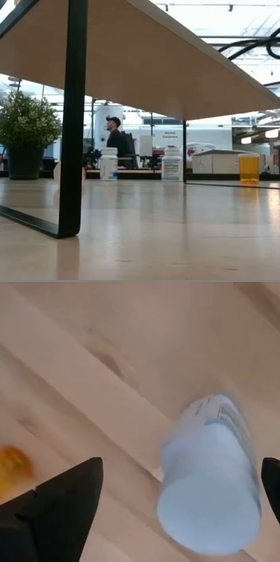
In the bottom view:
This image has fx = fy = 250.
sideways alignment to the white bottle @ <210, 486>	0.2 in right
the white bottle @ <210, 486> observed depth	3.3 in
